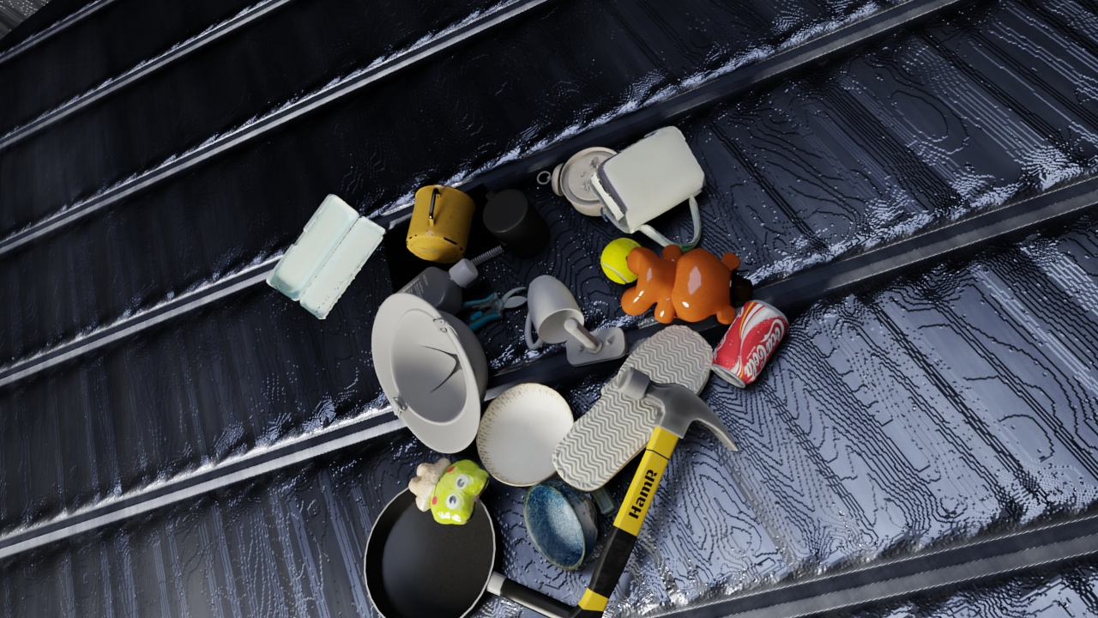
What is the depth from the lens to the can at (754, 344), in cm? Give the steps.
Opposite edges: (772, 305), (725, 380)
Actual size across the view ~ 11.6 cm
Size in the image = sqrt((772 - 725)**2 + (380 - 305)**2) = 89 px
Focal length ~ 790 px
Distance from the camera = focal length * actual size / size in the image = 790 * 11.6 / 89 = 103.0 cm
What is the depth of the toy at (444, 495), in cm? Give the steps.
Opposite edges: (408, 485), (487, 485)
Actual size across the view ~ 10.8 cm
Size in the image = 487 - 408 = 79 px
Distance from the camera = focal length * actual size / size in the image = 790 * 10.8 / 79 = 108.0 cm
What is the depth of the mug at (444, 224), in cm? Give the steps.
Opposite edges: (448, 186), (432, 262)
Actual size across the view ~ 12.4 cm
Size in the image = sqrt((448 - 432)**2 + (262 - 186)**2) = 78 px
Distance from the camera = focal length * actual size / size in the image = 790 * 12.4 / 78 = 125.6 cm
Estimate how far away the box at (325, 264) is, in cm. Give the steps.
Opposite edges: (358, 213), (293, 301)
Actual size across the view ~ 19.5 cm
Size in the image = sqrt((358 - 293)**2 + (301 - 213)**2) = 109 px
Distance from the camera = focal length * actual size / size in the image = 790 * 19.5 / 109 = 141.3 cm
